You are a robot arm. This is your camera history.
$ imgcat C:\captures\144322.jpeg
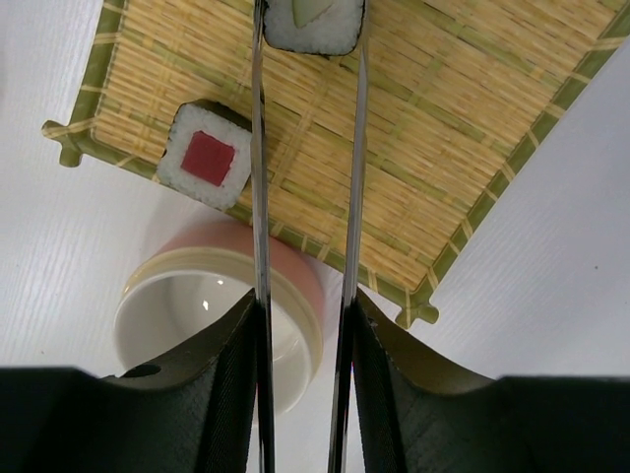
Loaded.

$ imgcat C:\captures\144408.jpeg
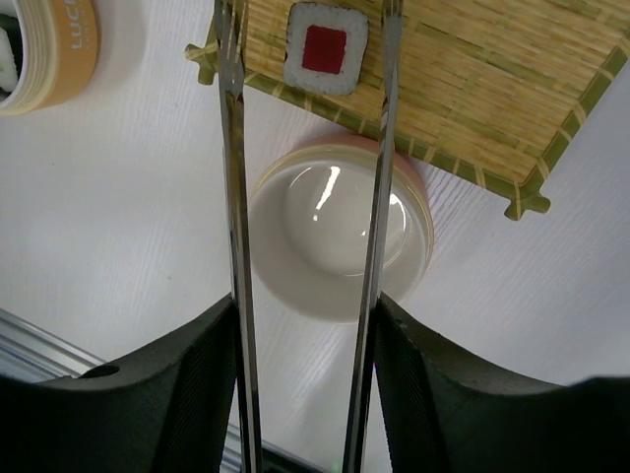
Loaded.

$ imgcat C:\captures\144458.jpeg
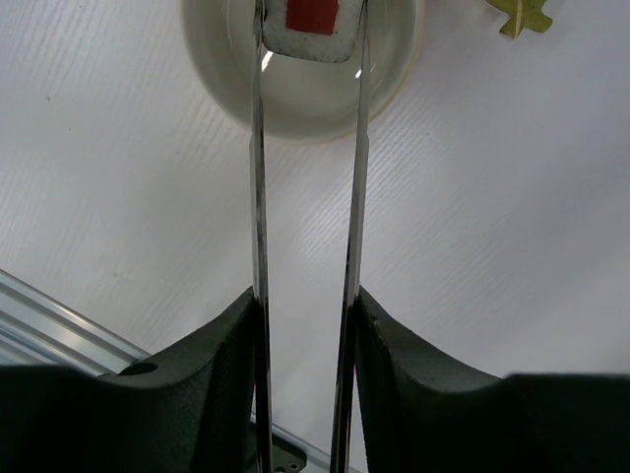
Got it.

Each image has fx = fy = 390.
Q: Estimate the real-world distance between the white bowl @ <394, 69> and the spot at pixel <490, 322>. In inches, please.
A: 8.5
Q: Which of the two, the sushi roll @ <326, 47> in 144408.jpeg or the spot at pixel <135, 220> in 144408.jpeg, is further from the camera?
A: spot at pixel <135, 220> in 144408.jpeg
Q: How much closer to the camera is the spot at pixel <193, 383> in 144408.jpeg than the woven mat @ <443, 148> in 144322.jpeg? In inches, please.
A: 4.4
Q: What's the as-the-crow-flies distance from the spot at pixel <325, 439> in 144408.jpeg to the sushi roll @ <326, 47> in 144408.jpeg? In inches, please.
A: 14.5
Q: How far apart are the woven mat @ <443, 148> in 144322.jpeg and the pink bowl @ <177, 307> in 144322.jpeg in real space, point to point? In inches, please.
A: 7.2
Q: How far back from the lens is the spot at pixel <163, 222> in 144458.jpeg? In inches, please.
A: 11.1
